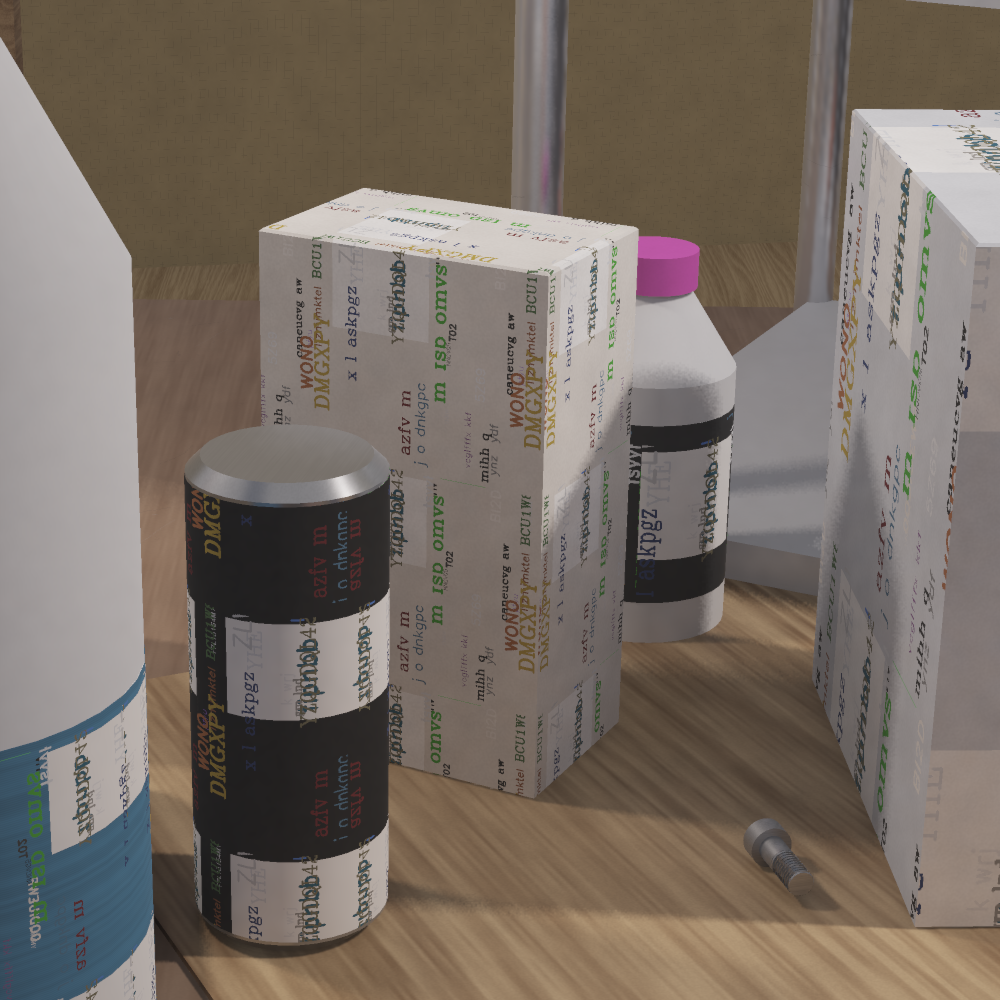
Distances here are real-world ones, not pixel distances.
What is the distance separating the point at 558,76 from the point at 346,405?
0.659 feet

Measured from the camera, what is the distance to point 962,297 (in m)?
0.631

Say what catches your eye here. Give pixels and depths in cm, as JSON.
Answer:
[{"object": "bolt", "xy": [777, 855], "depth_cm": 70.4}]

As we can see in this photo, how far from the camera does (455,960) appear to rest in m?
0.665

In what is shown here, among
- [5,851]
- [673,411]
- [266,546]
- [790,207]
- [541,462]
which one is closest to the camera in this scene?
[5,851]

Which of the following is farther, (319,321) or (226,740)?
(319,321)

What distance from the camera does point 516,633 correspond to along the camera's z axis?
2.415 ft

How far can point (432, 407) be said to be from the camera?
725 millimetres

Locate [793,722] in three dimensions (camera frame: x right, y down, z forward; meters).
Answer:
(0.095, 0.072, 0.807)

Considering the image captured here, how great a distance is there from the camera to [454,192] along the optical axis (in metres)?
4.075

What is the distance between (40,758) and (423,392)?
0.299 meters

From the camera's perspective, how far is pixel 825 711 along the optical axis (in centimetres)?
81.3

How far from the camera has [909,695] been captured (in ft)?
2.267

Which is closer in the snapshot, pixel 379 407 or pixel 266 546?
pixel 266 546

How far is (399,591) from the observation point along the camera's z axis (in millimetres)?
751

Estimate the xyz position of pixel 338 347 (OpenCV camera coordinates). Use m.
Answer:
(-0.048, -0.045, 0.734)

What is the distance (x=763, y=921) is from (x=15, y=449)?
333mm

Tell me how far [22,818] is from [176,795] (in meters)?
0.309
